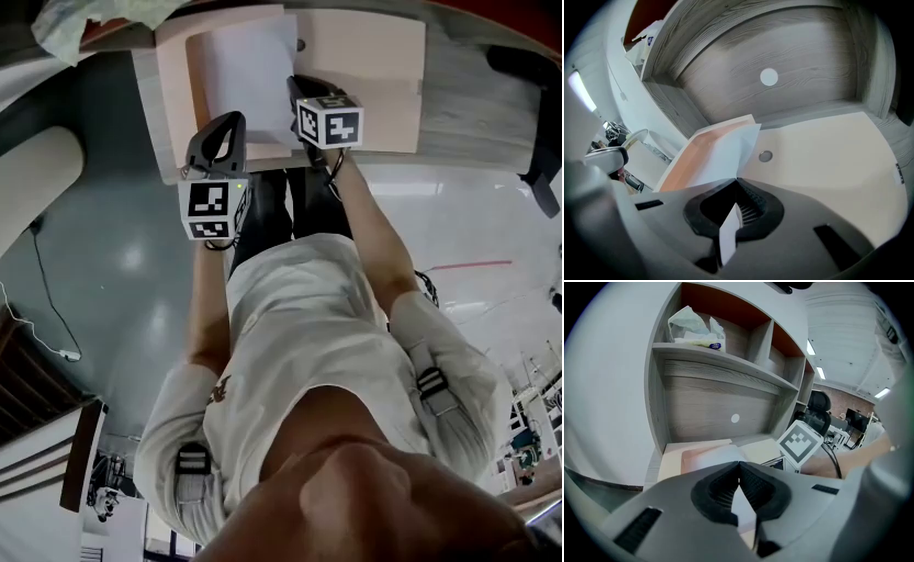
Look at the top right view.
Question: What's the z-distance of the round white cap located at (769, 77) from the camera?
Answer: 0.192 metres.

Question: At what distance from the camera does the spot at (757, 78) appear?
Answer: 0.203 metres.

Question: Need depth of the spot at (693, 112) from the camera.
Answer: 0.320 metres.

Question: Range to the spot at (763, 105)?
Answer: 0.256 metres.

